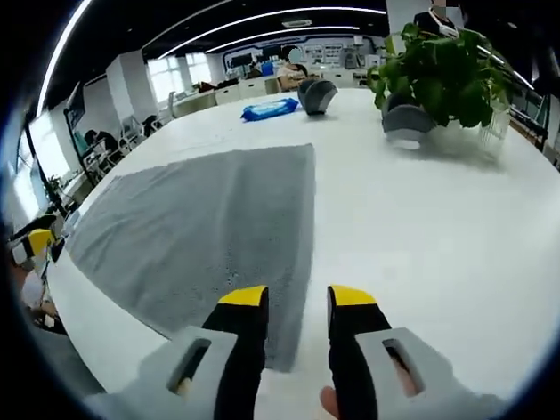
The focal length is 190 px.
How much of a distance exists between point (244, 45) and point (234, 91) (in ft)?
14.465

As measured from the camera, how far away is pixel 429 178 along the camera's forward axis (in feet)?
0.707

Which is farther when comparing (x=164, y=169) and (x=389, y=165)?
(x=164, y=169)

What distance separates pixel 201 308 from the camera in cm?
14.9

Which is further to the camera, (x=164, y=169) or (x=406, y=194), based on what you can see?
(x=164, y=169)

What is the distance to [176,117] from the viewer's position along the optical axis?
2509 millimetres

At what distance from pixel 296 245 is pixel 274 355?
10.8cm

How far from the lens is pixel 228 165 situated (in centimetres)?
33.6

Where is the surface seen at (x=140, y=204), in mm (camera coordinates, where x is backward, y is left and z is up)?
(-306, 285, 9)

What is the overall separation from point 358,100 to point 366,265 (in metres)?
0.644

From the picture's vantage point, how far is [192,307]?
150mm

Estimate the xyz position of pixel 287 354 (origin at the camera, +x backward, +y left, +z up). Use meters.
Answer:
(-0.112, -0.003, -0.110)

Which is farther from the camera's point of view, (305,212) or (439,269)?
(305,212)

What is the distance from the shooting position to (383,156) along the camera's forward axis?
0.275 meters

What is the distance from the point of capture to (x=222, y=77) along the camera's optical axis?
536.2cm

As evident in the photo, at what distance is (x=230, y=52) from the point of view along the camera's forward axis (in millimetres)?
4688

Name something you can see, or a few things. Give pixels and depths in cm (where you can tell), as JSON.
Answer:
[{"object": "potted plant", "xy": [438, 76]}, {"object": "white table", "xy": [425, 227], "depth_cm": 16.3}, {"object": "grey towel", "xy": [198, 222], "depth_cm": 23.5}]

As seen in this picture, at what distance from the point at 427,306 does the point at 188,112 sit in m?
3.760
